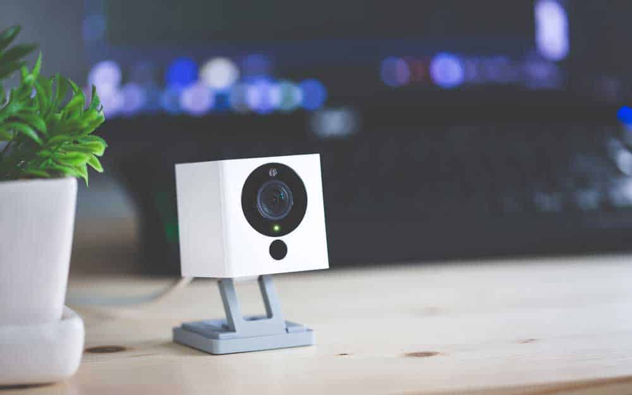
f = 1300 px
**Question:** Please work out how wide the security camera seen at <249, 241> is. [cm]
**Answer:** 5.5cm

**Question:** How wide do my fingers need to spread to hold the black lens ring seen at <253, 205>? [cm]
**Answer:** 2.8cm

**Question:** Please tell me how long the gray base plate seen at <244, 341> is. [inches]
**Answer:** 2.1in

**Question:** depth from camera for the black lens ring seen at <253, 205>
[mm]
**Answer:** 485mm

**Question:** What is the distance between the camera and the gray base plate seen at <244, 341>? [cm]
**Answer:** 48.7cm

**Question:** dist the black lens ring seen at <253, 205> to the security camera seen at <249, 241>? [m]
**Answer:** 0.014m

